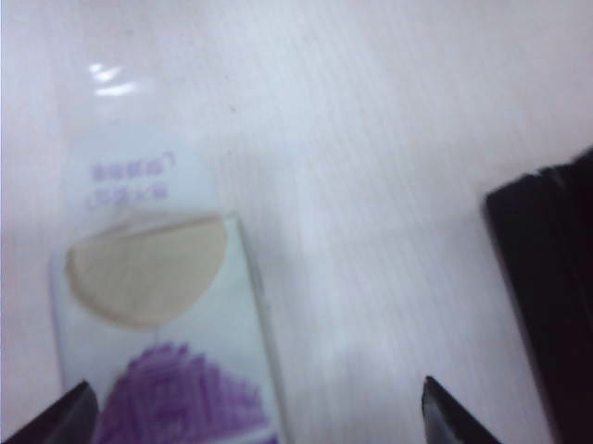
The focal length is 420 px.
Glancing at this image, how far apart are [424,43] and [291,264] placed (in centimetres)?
10.4

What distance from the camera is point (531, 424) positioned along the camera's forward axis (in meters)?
0.14

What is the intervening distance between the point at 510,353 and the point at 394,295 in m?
0.04

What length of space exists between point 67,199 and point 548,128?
0.18 meters

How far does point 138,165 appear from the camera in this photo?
148mm

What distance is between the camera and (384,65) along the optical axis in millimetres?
165

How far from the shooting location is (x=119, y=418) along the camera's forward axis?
0.11 metres

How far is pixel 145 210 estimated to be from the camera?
14.4cm

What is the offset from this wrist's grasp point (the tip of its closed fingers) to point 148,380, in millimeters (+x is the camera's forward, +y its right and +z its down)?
(14, -31, 4)

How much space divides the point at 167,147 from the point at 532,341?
0.14 m

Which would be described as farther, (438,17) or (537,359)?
(438,17)

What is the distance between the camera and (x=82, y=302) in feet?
0.38

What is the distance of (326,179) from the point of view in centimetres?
15.2

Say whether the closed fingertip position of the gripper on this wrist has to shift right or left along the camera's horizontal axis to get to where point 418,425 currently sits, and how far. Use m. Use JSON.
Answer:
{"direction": "right", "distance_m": 0.046}

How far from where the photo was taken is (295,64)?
0.16 m

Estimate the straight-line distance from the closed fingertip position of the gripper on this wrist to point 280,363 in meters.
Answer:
0.04

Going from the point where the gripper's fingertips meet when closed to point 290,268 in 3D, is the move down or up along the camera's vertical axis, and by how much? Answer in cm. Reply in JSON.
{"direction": "up", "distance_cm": 2.1}

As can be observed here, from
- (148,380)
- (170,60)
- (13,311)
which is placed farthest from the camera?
(170,60)

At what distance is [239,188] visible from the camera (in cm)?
14.9

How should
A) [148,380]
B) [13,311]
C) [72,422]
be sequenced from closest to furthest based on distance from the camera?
1. [72,422]
2. [148,380]
3. [13,311]

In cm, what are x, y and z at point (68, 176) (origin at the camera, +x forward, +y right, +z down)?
(14.5, -8.0, -1.5)

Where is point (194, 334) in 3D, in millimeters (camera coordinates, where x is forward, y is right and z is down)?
(114, -29, 31)

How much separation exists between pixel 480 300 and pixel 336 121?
0.267ft

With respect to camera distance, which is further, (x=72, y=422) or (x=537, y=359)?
(x=537, y=359)

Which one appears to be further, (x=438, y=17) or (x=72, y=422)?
(x=438, y=17)

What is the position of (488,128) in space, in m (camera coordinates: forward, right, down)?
(0.162, 0.071, -0.035)

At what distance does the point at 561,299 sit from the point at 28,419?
0.535 feet
